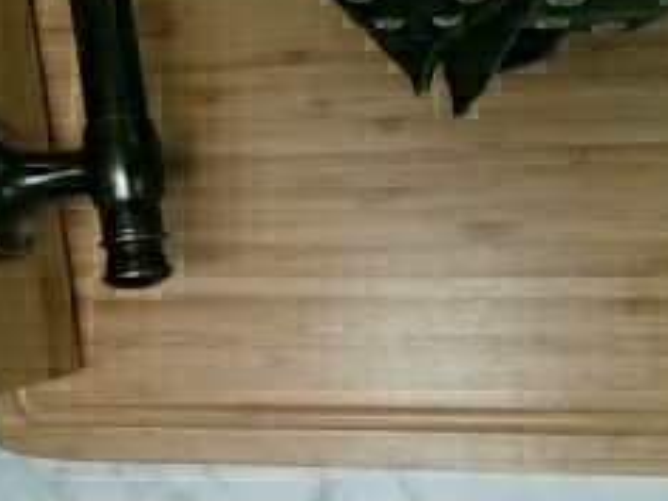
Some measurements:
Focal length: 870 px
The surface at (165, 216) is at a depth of 0.373 metres.
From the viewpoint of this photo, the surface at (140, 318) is 0.373 metres away.
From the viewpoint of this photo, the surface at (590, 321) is 0.354 metres away.
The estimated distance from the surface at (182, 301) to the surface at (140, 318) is 0.020 metres.
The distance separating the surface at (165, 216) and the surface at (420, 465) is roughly 0.149 metres.
